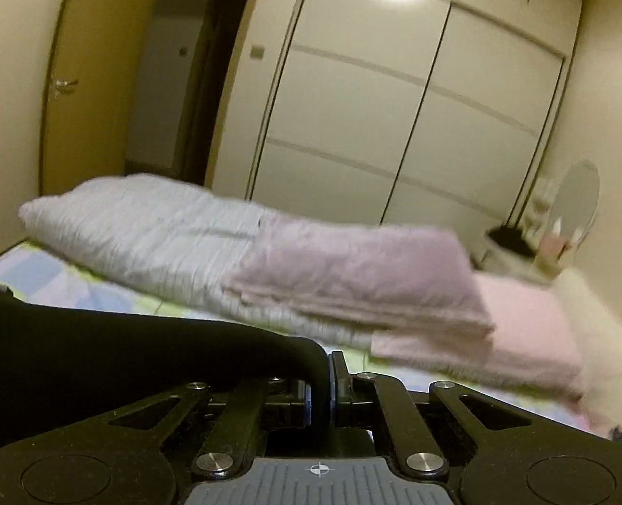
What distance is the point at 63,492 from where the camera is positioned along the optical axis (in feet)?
0.127

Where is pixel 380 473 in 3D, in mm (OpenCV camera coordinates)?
(12, 39, 53)

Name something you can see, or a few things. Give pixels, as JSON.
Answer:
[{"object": "wall-wide wardrobe", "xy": [392, 99]}, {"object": "bed", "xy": [81, 291]}]

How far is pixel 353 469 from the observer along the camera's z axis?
0.054m

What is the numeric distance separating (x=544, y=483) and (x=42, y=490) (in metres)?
0.090

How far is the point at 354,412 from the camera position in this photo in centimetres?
8.9

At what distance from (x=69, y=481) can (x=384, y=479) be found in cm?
5.7

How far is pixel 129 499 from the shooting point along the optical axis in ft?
0.139

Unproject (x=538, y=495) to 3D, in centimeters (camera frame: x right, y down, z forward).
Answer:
(4.0, 4.1, 4.1)

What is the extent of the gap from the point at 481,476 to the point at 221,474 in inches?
1.87

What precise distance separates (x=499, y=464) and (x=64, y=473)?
8.2cm

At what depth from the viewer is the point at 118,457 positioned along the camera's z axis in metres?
0.053

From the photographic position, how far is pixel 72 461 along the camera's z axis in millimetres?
48

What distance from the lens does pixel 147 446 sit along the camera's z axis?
5.8cm

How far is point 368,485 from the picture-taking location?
0.050 metres
